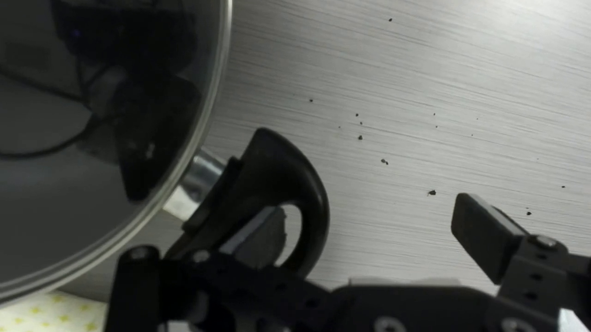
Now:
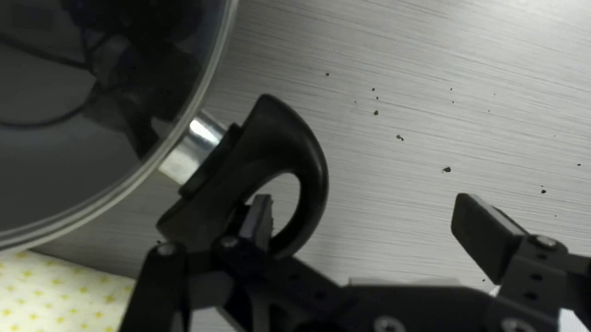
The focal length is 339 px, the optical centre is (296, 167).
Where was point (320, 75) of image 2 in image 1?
[304, 101]
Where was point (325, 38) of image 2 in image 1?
[309, 65]
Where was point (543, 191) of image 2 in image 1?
[528, 213]
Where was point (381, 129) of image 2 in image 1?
[365, 153]
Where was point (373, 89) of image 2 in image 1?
[357, 115]
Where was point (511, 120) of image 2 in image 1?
[494, 144]
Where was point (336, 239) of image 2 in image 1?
[323, 262]
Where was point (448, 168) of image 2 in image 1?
[433, 192]
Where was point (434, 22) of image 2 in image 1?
[415, 50]
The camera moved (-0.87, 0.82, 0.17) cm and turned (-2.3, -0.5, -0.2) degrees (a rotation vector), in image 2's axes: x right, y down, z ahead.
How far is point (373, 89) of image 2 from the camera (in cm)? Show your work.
In image 1: (357, 115)
Lens distortion: small
Without the rotation = (357, 115) rotated by (2.3, 0.5, 0.2) degrees = (361, 101)
Shift in x = 361 − 373 = -12 px
Pixels from centre = 361 − 296 = 65 px
Depth = (focal length × move right − pixels from centre × move ahead) ÷ shift = (339 × (-0.87) − 65 × 0.17) ÷ (-12) = (-294.93 − 11.05) ÷ (-12) = -305.98 ÷ (-12) = 25.5 cm
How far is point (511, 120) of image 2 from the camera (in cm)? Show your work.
In image 1: (494, 144)
Lens distortion: small
Without the rotation = (494, 144) rotated by (2.3, 0.5, 0.2) degrees = (499, 131)
Shift in x = 499 − 511 = -12 px
Pixels from centre = 499 − 296 = 203 px
Depth = (focal length × move right − pixels from centre × move ahead) ÷ shift = (339 × (-0.87) − 203 × 0.17) ÷ (-12) = (-294.93 − 34.51) ÷ (-12) = -329.44 ÷ (-12) = 27.5 cm
